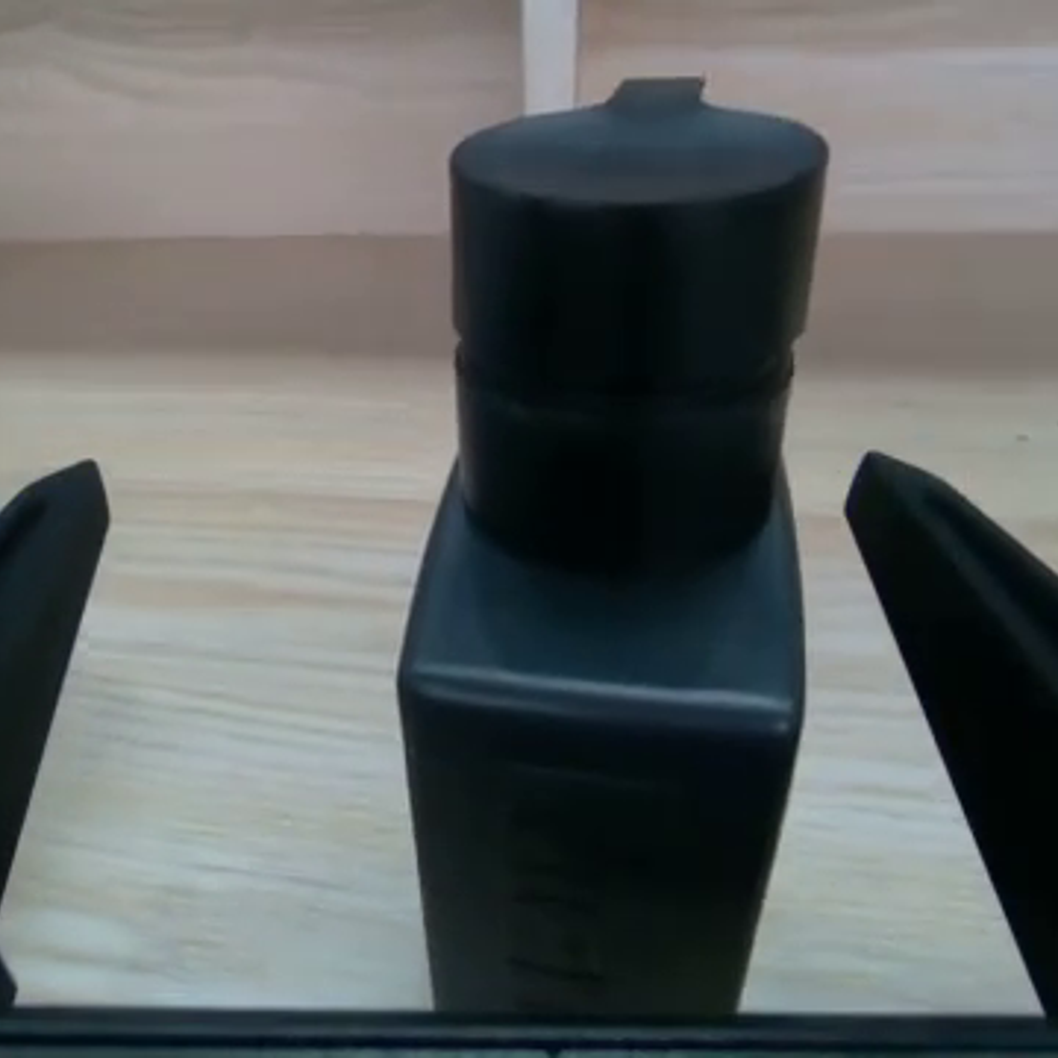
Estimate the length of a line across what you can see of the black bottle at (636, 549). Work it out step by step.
Physical size: about 3.3 cm
Edge pixels: (427, 541), (794, 556)
Apparent size = sqrt((794 - 427)^2 + (556 - 541)^2) = 367 px
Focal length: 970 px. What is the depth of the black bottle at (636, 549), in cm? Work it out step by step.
Depth = focal length * physical size / apparent size = 970 * 3.3 / 367 = 8.7 cm
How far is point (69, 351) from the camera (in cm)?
39.1
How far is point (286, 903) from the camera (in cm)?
18.0
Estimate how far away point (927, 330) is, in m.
0.33
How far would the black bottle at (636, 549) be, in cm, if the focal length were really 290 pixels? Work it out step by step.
Depth = focal length * physical size / apparent size = 290 * 3.3 / 367 = 2.6 cm
